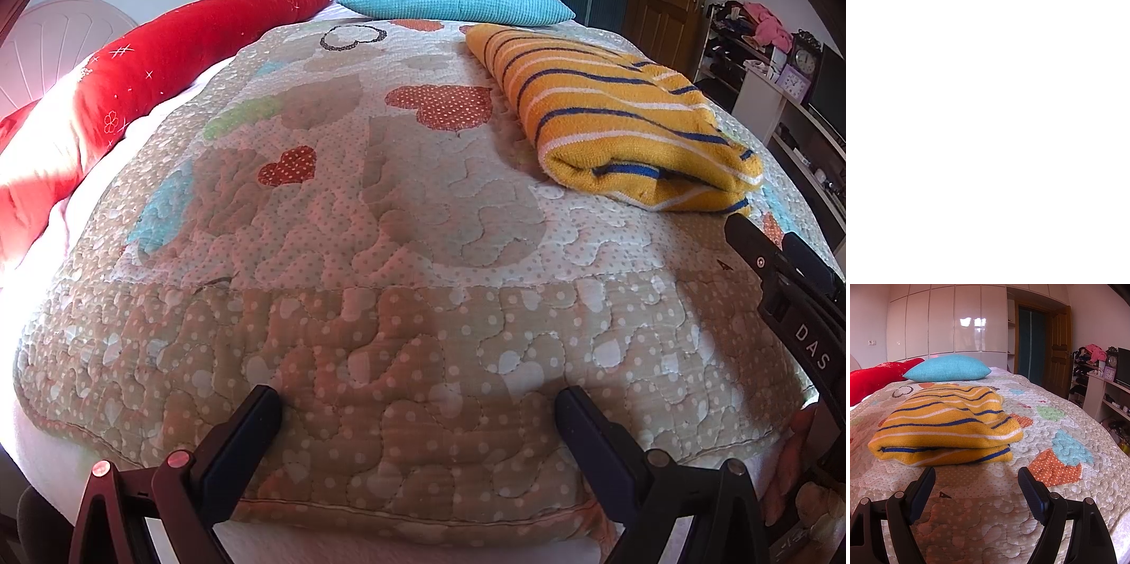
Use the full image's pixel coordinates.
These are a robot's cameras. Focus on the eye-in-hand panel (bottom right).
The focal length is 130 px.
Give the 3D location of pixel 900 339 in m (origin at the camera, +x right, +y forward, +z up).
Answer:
(-1.466, 1.535, 1.496)

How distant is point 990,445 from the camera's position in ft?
0.520

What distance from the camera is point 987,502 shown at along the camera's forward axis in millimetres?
112

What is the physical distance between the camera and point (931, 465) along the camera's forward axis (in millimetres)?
147

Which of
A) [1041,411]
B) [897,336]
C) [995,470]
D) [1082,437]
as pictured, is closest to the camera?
[995,470]

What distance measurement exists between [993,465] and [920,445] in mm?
92

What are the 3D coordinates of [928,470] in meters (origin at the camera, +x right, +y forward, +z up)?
(-0.049, 0.094, -0.037)

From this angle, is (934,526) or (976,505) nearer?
(934,526)

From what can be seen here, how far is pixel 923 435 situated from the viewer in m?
0.139

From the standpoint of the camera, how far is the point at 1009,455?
0.162m

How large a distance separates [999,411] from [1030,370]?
127.06 inches

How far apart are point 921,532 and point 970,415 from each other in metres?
0.148

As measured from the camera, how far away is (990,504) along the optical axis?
10.9 centimetres

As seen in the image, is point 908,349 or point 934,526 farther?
point 908,349

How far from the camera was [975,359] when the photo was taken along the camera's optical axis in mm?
614

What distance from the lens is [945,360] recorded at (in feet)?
1.870

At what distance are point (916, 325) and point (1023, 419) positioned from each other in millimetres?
2382
